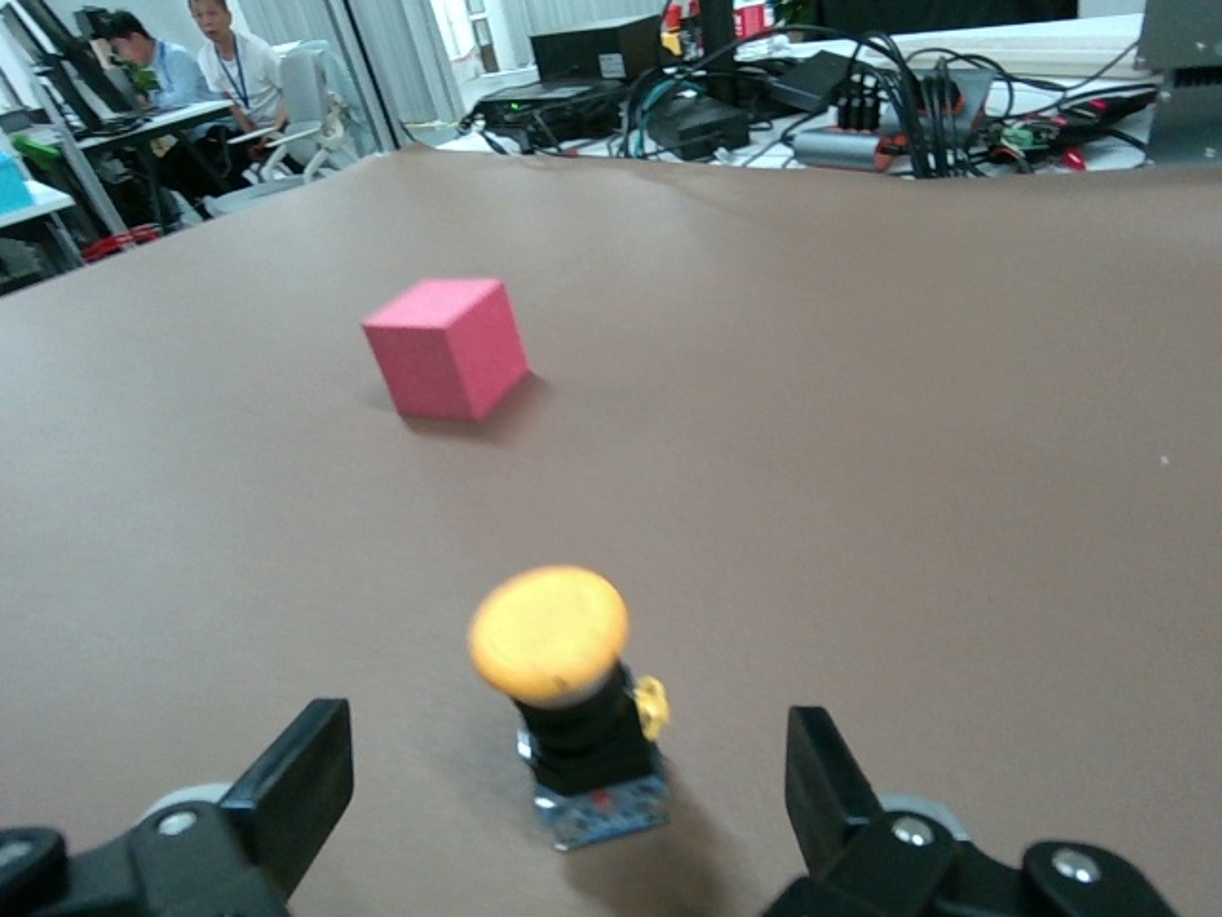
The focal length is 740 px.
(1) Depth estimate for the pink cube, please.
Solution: 388 mm
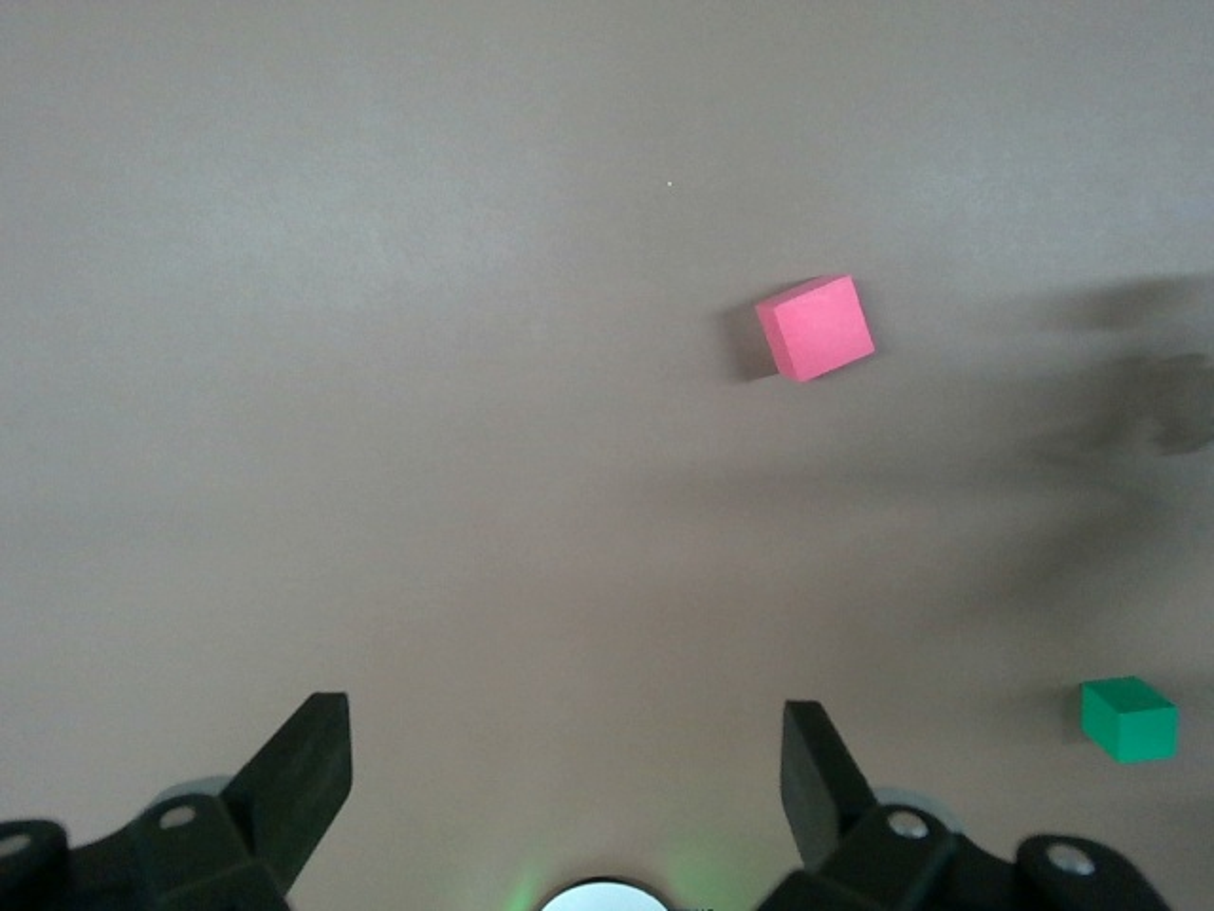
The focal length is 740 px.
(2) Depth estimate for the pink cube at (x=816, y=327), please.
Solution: 528 mm
